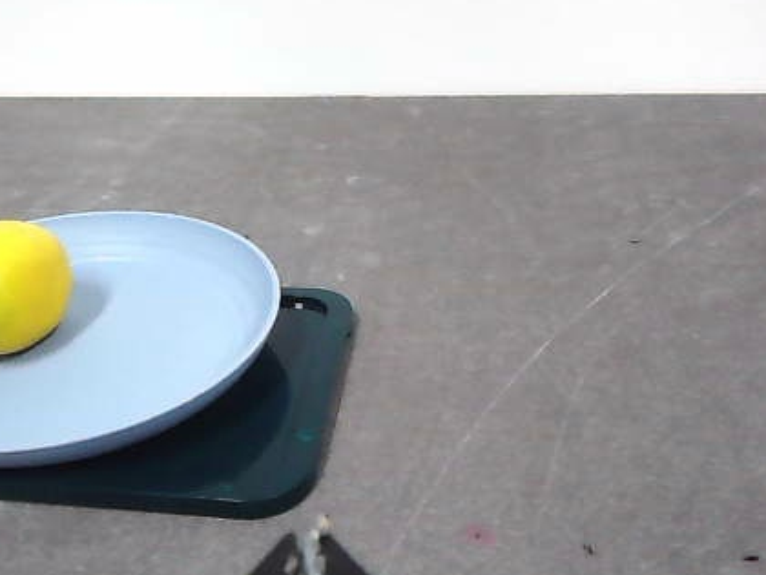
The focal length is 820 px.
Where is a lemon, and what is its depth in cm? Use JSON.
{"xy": [2, 278], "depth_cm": 35.7}
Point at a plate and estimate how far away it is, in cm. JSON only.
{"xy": [175, 296], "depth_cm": 41.7}
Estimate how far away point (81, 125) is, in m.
0.69
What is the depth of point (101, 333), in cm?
39.9
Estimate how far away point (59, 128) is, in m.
0.68
